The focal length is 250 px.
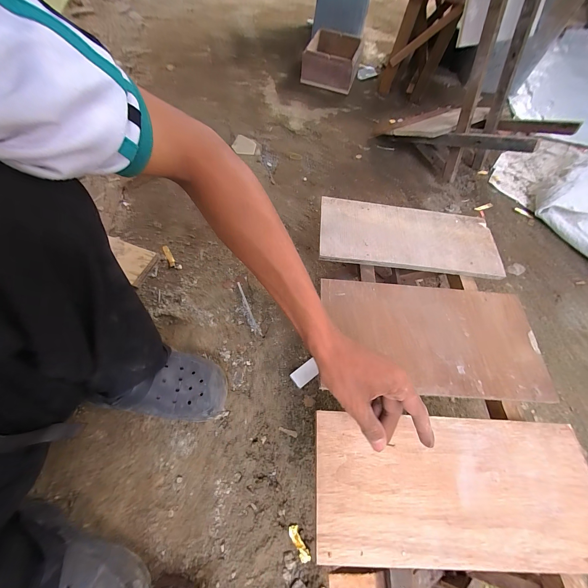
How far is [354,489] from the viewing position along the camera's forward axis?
303mm

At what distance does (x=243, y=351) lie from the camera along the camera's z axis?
0.571 m

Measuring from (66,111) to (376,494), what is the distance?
0.436 meters

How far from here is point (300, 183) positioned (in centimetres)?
80.1

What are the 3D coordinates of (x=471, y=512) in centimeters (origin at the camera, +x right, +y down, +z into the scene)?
(20.9, 25.6, 29.9)

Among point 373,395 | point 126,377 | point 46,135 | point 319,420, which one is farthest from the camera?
point 126,377

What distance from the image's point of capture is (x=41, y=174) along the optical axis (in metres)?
0.149

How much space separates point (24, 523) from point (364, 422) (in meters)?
0.511

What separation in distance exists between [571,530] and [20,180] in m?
0.610

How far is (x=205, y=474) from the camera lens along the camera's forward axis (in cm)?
46.9

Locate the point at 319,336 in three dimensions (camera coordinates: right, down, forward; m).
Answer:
(0.026, 0.044, 0.264)

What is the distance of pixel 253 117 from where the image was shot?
0.938 metres

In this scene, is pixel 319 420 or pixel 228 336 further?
pixel 228 336

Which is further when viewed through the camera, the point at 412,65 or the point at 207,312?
the point at 412,65

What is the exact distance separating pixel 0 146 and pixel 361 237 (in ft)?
1.472

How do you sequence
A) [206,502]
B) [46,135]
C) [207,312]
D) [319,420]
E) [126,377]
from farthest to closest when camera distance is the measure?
[207,312], [206,502], [126,377], [319,420], [46,135]

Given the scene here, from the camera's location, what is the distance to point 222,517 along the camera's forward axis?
1.458 feet

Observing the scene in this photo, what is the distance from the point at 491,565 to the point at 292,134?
1094 mm

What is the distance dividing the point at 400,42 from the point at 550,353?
1.216m

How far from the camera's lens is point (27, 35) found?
0.126 m

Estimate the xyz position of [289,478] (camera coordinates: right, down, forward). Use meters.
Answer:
(-0.008, 0.343, 0.471)

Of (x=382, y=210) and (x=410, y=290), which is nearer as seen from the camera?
(x=410, y=290)

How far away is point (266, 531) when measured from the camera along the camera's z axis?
440mm
